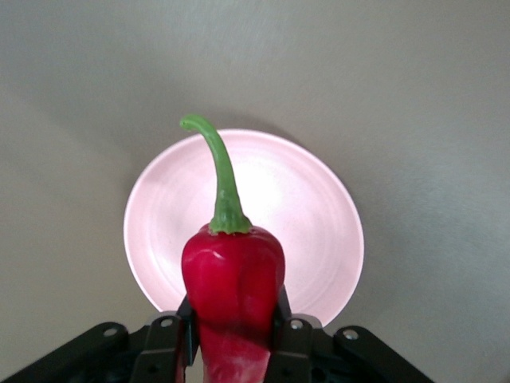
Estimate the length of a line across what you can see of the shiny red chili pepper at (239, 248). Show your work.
True span ≈ 3.8 cm
Endpoints: (184, 249), (281, 248)
Span in the image = sqrt((281 - 184)^2 + (249 - 248)^2) = 97 px
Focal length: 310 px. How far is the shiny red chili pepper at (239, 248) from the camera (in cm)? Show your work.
Depth = focal length * true span / span in the image = 310 * 3.8 / 97 = 12.1 cm
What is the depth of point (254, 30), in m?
0.227
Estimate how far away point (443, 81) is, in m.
0.221
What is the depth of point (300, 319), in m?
0.120
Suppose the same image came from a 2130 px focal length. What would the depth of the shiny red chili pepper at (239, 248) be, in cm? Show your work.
Depth = focal length * true span / span in the image = 2130 * 3.8 / 97 = 83.4 cm
